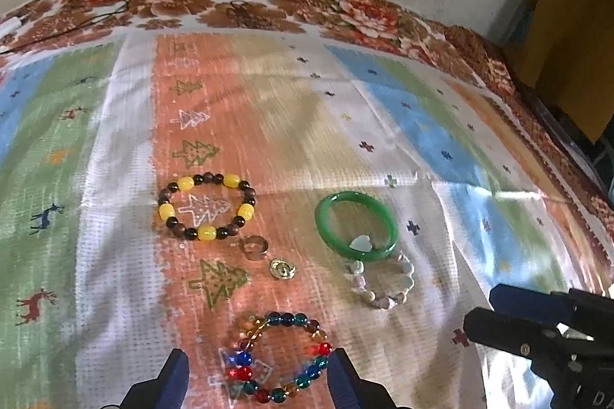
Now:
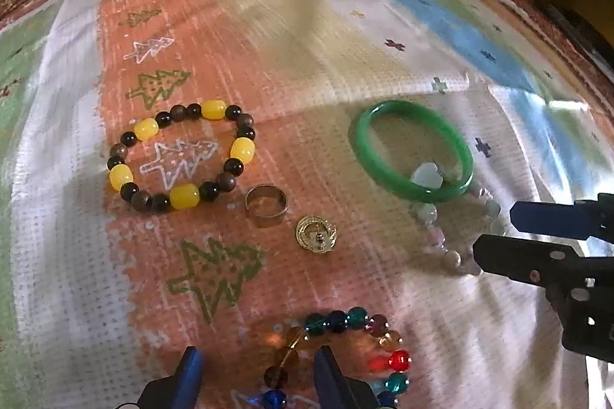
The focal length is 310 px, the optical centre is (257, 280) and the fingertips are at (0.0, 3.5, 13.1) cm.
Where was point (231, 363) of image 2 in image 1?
[221, 332]
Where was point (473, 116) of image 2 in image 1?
[411, 205]
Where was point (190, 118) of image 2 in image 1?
[215, 182]
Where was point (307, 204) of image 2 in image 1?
[280, 251]
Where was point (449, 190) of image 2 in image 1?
[375, 254]
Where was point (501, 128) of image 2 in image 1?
[433, 214]
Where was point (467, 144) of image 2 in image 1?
[399, 225]
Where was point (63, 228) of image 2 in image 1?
[120, 234]
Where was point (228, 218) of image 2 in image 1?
[230, 251]
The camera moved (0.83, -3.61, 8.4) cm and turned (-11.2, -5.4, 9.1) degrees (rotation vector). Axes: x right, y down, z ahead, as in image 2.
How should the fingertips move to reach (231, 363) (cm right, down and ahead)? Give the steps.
In image 1: (221, 332)
Lens distortion: small
With the camera's turn undone = (221, 332) rotated by (11.2, 5.4, -9.1) degrees = (254, 274)
Parallax in y = 274 − 363 = -89 px
Pixels from centre = 274 − 280 = -6 px
Depth = (focal length × move down − pixels from centre × move ahead) / parallax = (310 × (-3.61) − (-6) × 8.4) / (-89) = (-1119.1 − (-50.4)) / (-89) = -1068.7 / (-89) = 12.0 cm
Right of the camera = (x − centre x) × depth / focal length = (231 − 257) × 12.0 / 310 = -1.0 cm
Down from the camera = (y − centre y) × depth / focal length = (363 − 280) × 12.0 / 310 = 3.2 cm
Offset = (right, down, depth) − fingertips = (-1.0, 3.2, 12.0) − (0.0, 3.5, 13.1) = (-1.0, -0.3, -1.1) cm
Between the fingers? yes
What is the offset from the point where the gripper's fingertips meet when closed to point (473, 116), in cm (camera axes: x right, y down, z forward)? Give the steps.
In image 1: (411, 205)
Lens distortion: too large to triangulate
Depth by eye ≈ 16.0 cm
Right of the camera ≈ 15.7 cm
Down from the camera ≈ -11.9 cm
Offset = (right, down, depth) − fingertips = (15.7, -11.9, 16.0) − (0.0, 3.5, 13.1) = (15.7, -15.4, 2.9) cm
Between the fingers? no
